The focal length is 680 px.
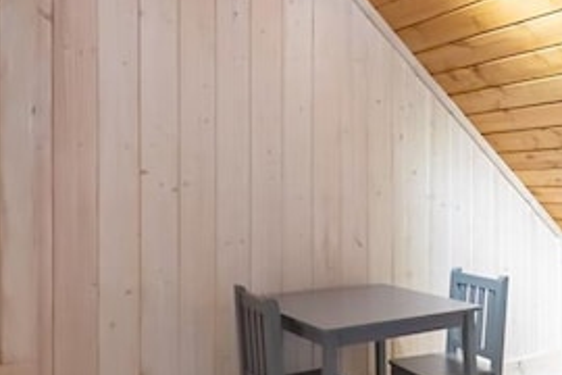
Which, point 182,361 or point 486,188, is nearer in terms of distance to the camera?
point 182,361

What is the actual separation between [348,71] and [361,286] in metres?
0.97

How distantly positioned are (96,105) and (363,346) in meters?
1.54

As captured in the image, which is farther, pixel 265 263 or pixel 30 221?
pixel 265 263

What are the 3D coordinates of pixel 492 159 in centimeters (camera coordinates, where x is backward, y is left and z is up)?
(-347, -112, 15)

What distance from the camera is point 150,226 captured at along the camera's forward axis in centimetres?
264

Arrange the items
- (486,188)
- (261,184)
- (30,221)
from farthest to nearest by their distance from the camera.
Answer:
(486,188) > (261,184) > (30,221)

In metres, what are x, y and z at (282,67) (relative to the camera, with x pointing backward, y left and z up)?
(-2.90, -0.02, 0.50)

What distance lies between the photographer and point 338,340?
7.25 ft

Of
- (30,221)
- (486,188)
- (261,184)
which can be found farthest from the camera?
(486,188)

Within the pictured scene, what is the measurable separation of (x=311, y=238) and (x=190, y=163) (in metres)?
0.63

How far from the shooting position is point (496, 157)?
347cm

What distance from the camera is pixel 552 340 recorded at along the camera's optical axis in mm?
3742

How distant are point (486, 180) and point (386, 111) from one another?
0.73 m

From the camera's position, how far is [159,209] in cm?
266

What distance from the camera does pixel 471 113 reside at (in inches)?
130

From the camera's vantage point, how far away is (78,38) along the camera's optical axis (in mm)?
2529

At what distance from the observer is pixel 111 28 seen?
8.47ft

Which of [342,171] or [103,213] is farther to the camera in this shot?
[342,171]

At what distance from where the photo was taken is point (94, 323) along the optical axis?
2.56 meters

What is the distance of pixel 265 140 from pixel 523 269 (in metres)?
1.73

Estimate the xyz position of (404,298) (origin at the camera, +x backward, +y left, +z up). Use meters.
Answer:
(-2.67, -0.50, -0.45)

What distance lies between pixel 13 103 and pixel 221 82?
0.75 meters
